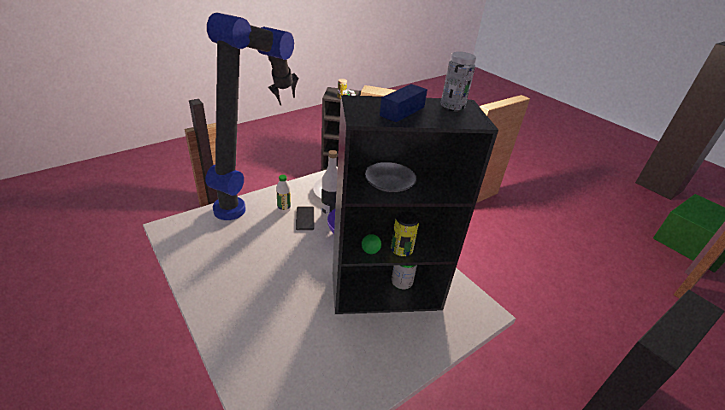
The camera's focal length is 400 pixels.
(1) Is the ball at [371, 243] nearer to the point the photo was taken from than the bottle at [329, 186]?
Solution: Yes
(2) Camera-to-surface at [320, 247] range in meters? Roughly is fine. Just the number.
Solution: 1.5
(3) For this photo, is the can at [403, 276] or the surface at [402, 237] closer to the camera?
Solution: surface at [402, 237]
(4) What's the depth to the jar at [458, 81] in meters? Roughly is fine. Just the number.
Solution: 0.9
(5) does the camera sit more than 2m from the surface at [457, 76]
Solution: No
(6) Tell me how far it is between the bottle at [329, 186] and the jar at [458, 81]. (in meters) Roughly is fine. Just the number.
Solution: 0.7
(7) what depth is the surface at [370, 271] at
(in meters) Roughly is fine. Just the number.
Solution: 1.4
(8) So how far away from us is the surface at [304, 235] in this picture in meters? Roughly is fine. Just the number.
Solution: 1.6
